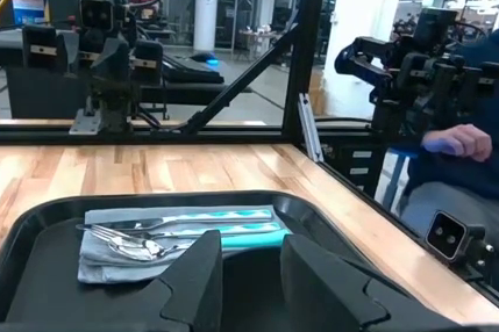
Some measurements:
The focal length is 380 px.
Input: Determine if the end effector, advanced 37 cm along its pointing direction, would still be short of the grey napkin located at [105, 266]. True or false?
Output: false
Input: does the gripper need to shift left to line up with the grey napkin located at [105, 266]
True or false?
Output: true
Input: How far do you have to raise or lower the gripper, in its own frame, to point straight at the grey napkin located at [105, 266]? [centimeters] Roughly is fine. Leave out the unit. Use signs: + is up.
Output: -14
